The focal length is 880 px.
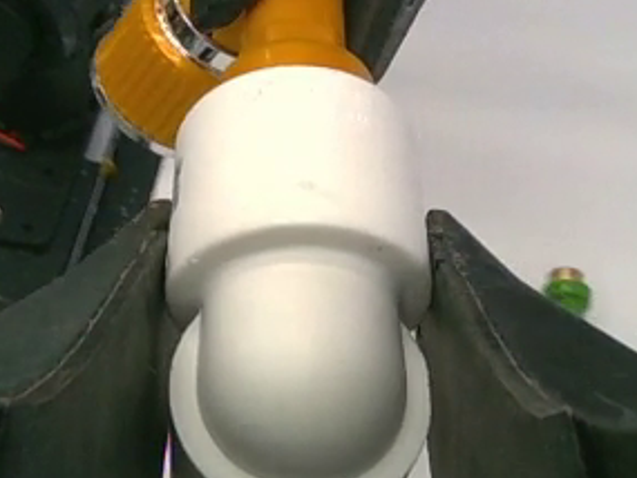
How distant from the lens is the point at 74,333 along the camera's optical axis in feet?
0.30

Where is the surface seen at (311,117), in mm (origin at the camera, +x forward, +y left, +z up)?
(116, 1, 16)

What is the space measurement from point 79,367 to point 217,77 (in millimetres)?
106

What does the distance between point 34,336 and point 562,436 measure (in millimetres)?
53

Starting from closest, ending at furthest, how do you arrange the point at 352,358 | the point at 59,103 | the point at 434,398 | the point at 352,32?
the point at 352,358, the point at 434,398, the point at 352,32, the point at 59,103

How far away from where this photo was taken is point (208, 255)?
11.1cm

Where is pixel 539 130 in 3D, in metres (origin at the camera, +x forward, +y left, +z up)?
(0.590, -0.150, 0.074)

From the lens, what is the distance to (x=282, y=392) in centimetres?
10.2

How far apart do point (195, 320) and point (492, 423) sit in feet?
0.14

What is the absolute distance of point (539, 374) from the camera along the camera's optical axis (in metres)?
0.08

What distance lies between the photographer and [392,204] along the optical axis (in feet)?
0.38

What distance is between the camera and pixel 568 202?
558 mm

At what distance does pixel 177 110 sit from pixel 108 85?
0.056 feet

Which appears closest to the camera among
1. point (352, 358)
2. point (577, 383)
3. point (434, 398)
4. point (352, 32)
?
point (577, 383)

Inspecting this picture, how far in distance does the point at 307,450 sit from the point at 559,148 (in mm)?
514

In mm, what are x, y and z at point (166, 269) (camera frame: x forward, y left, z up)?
(119, 20, -4)

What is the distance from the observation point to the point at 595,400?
7.1 cm

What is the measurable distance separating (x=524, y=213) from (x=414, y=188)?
440mm

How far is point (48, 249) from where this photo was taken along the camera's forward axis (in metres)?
0.48

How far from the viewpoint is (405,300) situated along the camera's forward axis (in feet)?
0.39

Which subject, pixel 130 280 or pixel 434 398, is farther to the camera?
pixel 434 398

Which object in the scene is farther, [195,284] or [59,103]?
[59,103]
